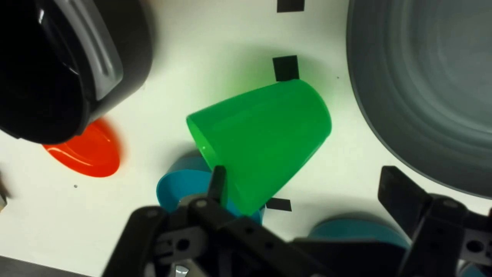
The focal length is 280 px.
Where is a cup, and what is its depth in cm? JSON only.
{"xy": [265, 135], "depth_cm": 16.3}
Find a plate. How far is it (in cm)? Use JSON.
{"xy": [442, 96], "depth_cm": 19.3}
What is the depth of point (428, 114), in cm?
19.8
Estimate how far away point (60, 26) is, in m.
0.136
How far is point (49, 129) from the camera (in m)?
0.191
